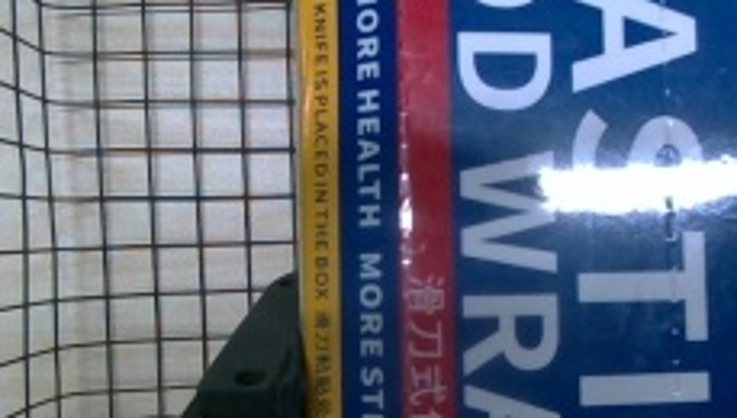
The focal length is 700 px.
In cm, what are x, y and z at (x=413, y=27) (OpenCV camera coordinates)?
(0.5, -1.8, 7.0)

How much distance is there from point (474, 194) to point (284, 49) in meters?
0.14

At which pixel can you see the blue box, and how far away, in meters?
(558, 271), 0.065 meters

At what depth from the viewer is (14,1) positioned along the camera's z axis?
7.39 inches

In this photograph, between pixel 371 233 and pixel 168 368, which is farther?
pixel 168 368

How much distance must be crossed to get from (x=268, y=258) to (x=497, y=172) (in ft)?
0.45

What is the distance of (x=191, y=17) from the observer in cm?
20.1

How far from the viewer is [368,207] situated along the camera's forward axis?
0.07 m

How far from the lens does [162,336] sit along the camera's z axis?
0.650ft

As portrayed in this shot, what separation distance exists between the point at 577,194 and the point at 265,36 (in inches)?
5.88

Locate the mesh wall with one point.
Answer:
(11, 175)

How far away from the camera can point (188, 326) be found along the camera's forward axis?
0.650 feet

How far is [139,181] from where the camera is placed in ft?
0.65

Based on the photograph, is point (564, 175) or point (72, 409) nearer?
point (564, 175)

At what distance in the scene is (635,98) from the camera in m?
0.07

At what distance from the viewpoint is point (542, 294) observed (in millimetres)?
65

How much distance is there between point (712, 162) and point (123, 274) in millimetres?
167

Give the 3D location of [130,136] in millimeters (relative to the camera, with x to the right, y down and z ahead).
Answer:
(-63, -19, 200)

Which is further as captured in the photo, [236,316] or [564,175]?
[236,316]
